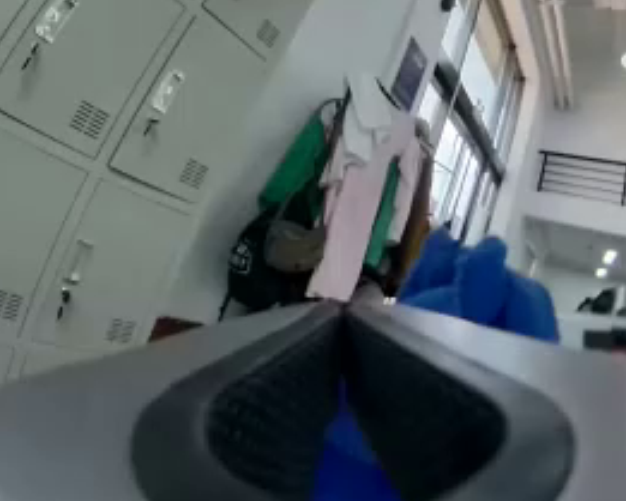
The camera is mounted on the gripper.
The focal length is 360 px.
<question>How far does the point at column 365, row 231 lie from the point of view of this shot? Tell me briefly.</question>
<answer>Roughly 4.9ft.</answer>
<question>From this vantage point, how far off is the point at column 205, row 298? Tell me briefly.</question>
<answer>5.0ft.</answer>
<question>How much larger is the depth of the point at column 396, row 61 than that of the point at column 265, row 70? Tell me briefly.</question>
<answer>The point at column 396, row 61 sits 3.5ft further back.</answer>
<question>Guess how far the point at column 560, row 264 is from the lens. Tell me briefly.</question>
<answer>Somewhere near 20.0ft.</answer>
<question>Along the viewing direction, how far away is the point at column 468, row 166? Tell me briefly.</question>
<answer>13.3ft or so.</answer>
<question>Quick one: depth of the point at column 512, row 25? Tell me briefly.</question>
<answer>Depth: 12.8ft.</answer>
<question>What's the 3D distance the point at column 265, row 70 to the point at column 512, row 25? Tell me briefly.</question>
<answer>Estimated: 16.0ft.</answer>
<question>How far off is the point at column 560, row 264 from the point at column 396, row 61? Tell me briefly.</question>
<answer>About 19.5ft.</answer>
